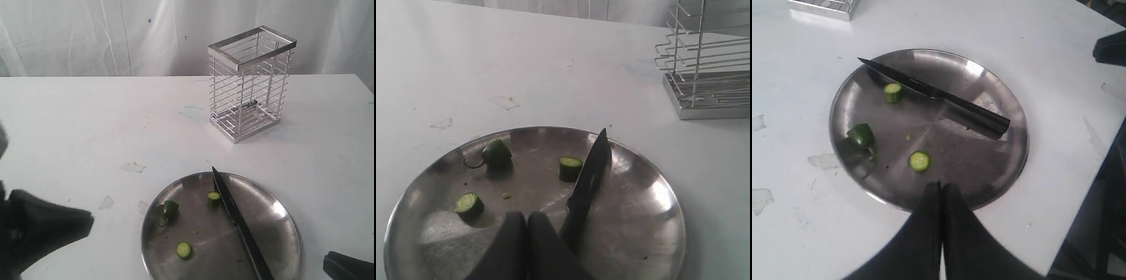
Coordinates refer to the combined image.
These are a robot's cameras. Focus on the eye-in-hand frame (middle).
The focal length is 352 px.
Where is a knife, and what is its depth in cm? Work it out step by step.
Pixel: (587, 181)
Edges: (575, 185), (597, 193)
Apparent size = sqrt((597 - 575)^2 + (193 - 185)^2) = 23 px
True size ≈ 2.5 cm
Depth = focal length * true size / apparent size = 352 * 2.5 / 23 = 38.3 cm
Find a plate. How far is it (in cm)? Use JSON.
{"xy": [646, 226], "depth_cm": 32.0}
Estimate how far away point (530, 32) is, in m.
0.845
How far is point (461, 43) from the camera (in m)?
0.811
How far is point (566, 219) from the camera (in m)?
0.330
